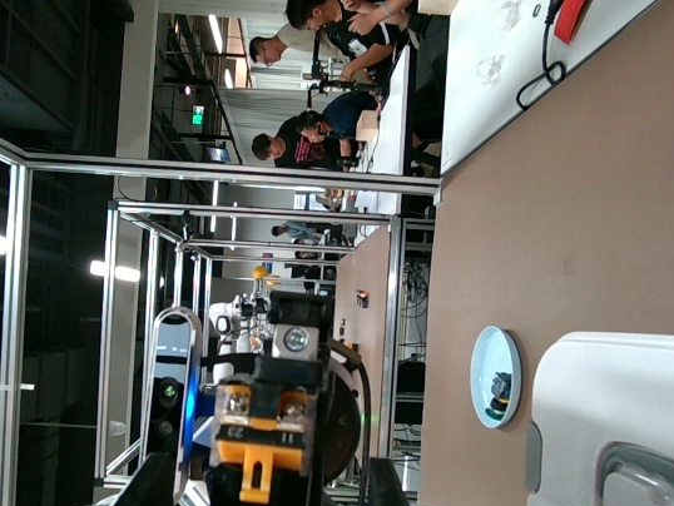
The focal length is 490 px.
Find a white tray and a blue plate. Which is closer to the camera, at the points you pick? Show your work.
White tray: at (614, 376), depth: about 34.1 cm
Blue plate: at (496, 376), depth: about 86.7 cm
Depths: 34.1 < 86.7
Answer: white tray
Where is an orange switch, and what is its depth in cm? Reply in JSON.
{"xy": [263, 438], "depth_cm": 19.3}
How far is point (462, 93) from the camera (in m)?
1.22
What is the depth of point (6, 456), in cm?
131.8
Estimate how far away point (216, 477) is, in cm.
19.7
